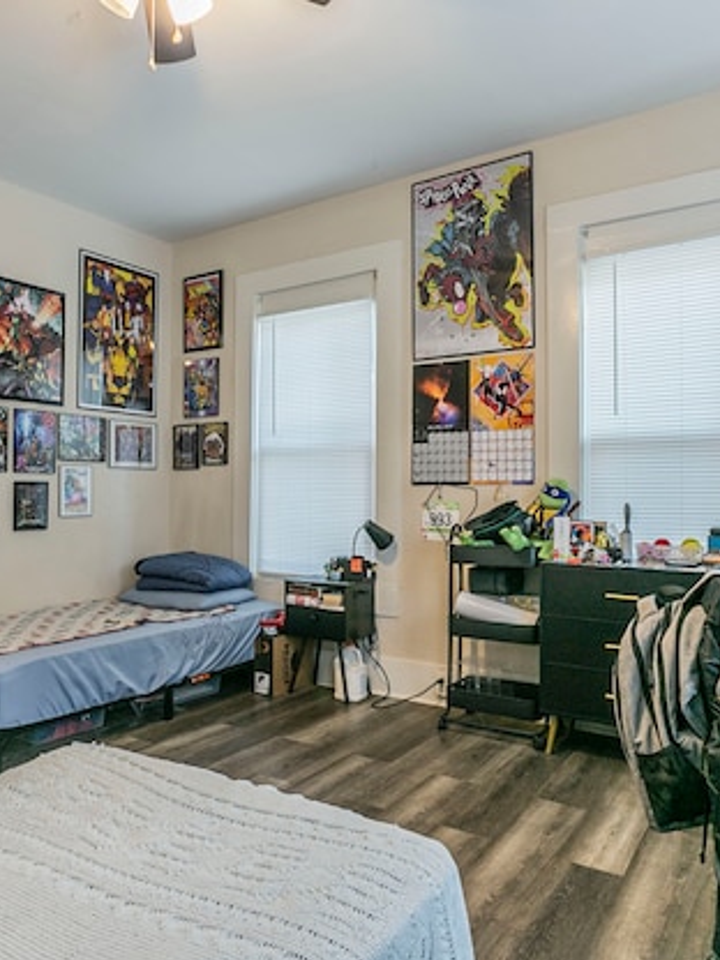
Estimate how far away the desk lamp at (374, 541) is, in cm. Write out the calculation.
Endpoints: (367, 519), (367, 579)
Physical size ≈ 34.3 cm
Size in the image = 579 − 519 = 60 px
Focal length ≈ 730 px
Distance = focal length × physical size ÷ size in the image = 730 × 34.3 ÷ 60 = 417.3 cm
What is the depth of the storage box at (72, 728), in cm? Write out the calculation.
Endpoints: (29, 738), (105, 717)
Physical size ≈ 37.2 cm
Size in the image = √((105 − 29)² + (738 − 717)²) = 79 px
Distance = focal length × physical size ÷ size in the image = 730 × 37.2 ÷ 79 = 343.7 cm
